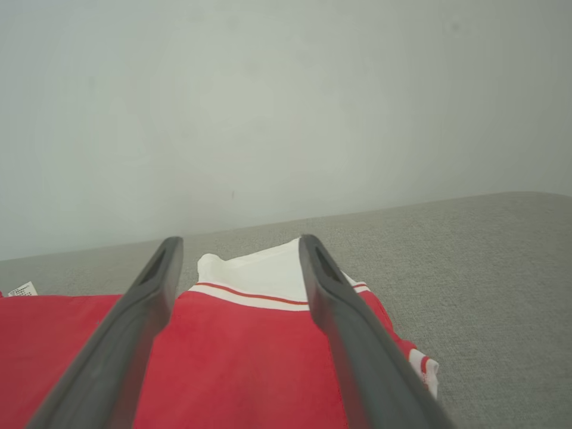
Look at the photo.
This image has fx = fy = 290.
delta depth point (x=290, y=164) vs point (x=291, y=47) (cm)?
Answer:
Roughly 7.1 cm.
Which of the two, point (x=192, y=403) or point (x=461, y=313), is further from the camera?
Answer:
Point (x=461, y=313).
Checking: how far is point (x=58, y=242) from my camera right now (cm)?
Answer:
Roughly 60.6 cm.
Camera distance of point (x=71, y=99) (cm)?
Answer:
Roughly 49.4 cm.
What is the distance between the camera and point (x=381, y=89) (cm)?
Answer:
Roughly 49.9 cm.
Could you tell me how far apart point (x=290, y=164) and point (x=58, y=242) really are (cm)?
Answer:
Roughly 54.8 cm.
